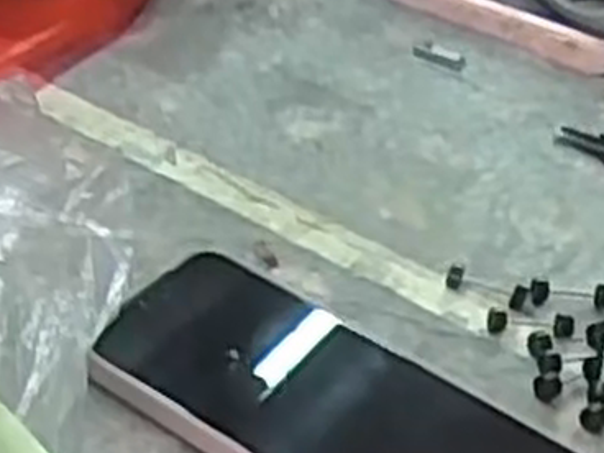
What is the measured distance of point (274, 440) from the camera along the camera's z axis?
1.243 feet

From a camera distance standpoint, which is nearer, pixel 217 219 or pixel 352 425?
pixel 352 425

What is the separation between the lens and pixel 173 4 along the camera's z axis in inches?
24.12

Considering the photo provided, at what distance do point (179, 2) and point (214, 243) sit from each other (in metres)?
0.190

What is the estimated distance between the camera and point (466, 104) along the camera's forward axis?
0.580 m

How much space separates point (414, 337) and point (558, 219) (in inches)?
4.08

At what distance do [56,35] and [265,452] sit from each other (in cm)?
24.7

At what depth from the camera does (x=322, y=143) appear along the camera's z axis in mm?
534

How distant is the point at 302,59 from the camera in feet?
1.915

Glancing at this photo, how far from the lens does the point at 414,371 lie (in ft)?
1.373

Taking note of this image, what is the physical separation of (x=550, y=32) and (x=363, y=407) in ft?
0.915

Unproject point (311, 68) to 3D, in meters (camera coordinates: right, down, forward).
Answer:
(0.004, -0.071, 0.579)

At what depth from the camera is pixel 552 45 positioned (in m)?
0.615

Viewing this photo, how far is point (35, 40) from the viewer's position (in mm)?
531

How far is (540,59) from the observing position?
61.5 centimetres

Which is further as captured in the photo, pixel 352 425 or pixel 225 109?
pixel 225 109

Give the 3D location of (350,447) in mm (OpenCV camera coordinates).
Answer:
(15, 67, 383)

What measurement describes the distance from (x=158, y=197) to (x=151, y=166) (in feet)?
0.068

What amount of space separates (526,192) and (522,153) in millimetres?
31

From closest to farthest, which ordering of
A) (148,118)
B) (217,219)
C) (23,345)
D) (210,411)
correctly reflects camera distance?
(23,345) < (210,411) < (217,219) < (148,118)

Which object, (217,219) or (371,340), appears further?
(217,219)

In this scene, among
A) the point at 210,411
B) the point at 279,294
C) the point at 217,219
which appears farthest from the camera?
the point at 217,219

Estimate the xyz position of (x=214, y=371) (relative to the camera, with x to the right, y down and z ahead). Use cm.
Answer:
(-2.8, 4.6, 39.8)
